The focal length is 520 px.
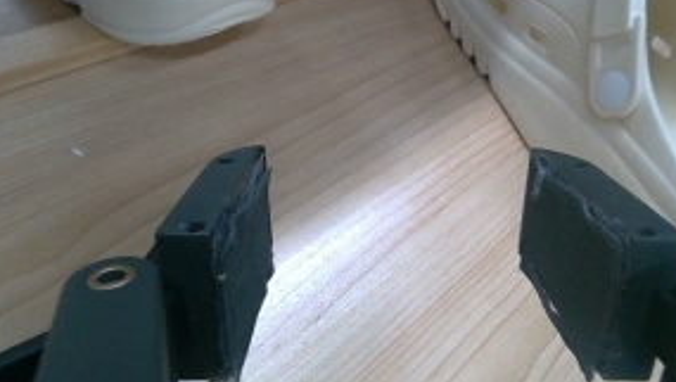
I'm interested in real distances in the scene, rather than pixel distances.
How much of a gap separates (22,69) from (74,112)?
0.026 meters

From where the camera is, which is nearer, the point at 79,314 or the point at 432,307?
the point at 79,314

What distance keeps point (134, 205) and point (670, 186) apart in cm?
20.3

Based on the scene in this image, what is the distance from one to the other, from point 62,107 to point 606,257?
202 millimetres

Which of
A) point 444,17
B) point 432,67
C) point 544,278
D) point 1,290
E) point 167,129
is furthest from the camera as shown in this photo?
point 444,17

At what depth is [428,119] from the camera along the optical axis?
0.251 metres

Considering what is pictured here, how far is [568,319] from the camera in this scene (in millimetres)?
91

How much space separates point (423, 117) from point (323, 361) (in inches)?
5.20

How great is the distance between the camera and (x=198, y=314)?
8.1cm

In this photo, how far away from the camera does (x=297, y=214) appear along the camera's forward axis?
20.2cm

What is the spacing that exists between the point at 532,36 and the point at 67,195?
0.215 metres

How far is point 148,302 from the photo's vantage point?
70 mm

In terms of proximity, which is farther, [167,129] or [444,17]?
[444,17]

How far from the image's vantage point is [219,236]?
0.081m

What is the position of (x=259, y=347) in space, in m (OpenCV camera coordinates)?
(-0.025, 0.051, 0.168)

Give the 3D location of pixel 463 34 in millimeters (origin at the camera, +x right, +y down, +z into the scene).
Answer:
(71, -89, 288)

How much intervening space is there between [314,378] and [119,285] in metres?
0.106

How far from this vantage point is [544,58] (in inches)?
9.53

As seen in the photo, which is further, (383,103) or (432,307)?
(383,103)

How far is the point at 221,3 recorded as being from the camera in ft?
0.689

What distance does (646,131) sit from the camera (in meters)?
0.199

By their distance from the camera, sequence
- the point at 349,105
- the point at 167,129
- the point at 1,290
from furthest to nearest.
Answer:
the point at 349,105, the point at 167,129, the point at 1,290

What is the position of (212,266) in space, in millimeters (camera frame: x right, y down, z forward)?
(-19, 11, 78)
